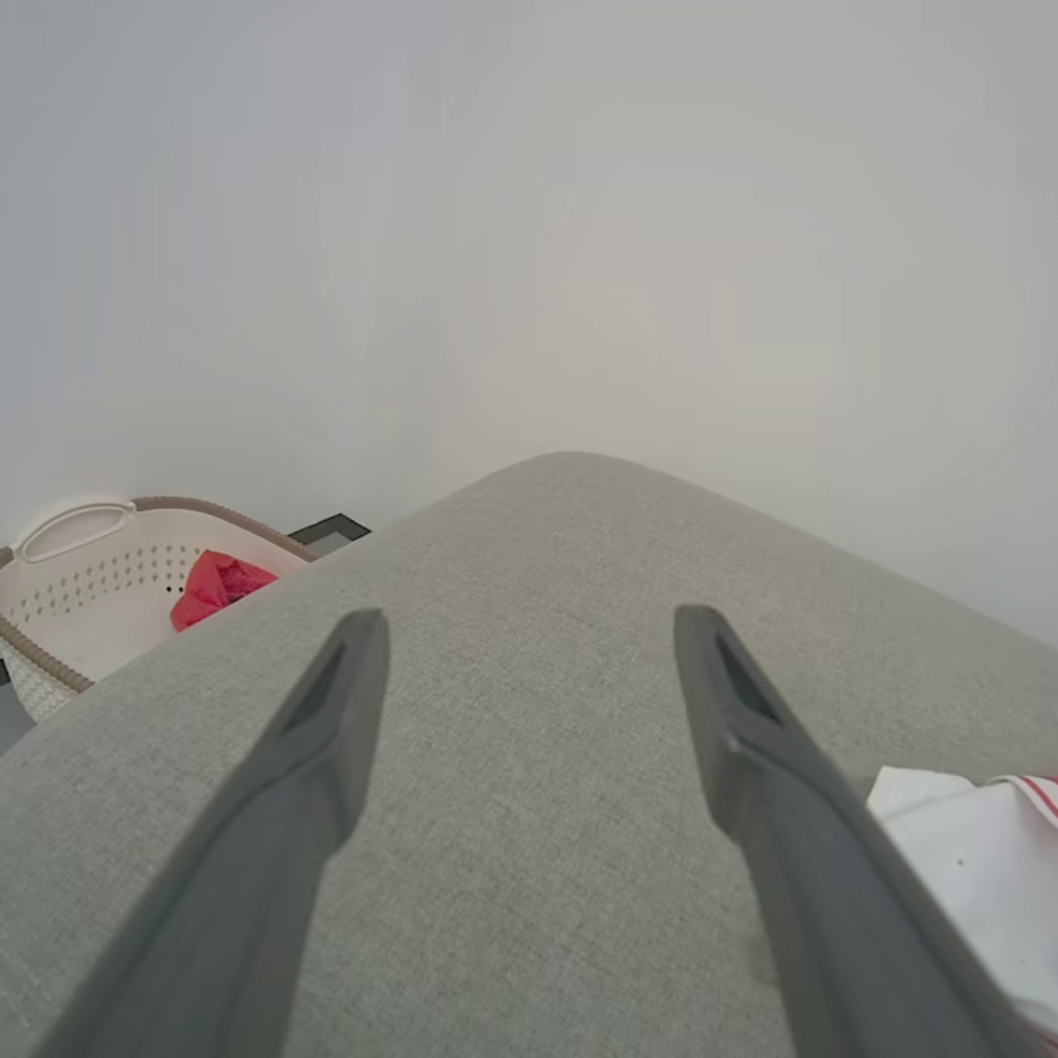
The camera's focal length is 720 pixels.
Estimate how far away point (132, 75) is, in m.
0.520
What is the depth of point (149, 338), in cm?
63.4
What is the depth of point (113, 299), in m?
0.589
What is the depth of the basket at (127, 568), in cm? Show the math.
Real size: about 24.7 cm
Endpoints: (0, 644), (228, 509)
Apparent size = sqrt((228 - 0)^2 + (644 - 509)^2) = 265 px
Depth = focal length * real size / apparent size = 720 * 24.7 / 265 = 67.1 cm
